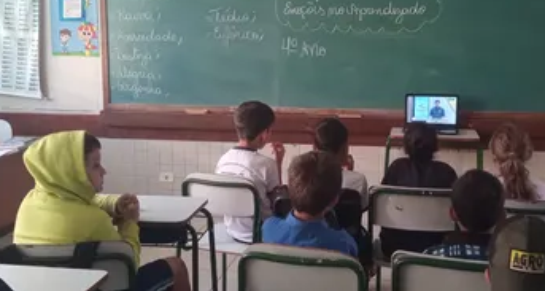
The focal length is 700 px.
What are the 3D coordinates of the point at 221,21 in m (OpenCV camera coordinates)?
(-0.34, -0.83, 4.72)

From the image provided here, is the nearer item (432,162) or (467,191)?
(467,191)

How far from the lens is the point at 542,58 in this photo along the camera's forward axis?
433 centimetres

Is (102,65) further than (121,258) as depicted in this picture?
Yes

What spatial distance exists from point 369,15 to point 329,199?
250 centimetres

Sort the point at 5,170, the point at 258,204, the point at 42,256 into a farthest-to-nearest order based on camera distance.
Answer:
the point at 5,170 > the point at 258,204 > the point at 42,256

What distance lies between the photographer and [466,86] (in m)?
4.45

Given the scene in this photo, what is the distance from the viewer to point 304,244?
7.31 ft

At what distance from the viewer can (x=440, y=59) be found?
14.6 feet

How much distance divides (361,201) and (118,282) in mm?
1170

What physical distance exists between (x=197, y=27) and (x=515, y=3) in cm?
208

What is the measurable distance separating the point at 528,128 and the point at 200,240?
234 centimetres

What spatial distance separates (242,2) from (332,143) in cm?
181

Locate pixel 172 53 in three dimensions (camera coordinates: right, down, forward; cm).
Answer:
(-67, -63, 481)

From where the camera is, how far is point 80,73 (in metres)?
4.98

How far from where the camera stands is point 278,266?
198cm

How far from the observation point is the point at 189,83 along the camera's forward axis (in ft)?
15.8

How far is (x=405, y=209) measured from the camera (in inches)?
107

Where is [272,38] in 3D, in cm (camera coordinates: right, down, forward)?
(1, -71, 465)

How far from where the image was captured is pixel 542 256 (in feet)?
4.98

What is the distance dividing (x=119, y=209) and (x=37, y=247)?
0.45 metres

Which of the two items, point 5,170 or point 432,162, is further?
point 5,170

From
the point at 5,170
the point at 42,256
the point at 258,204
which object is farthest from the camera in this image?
the point at 5,170
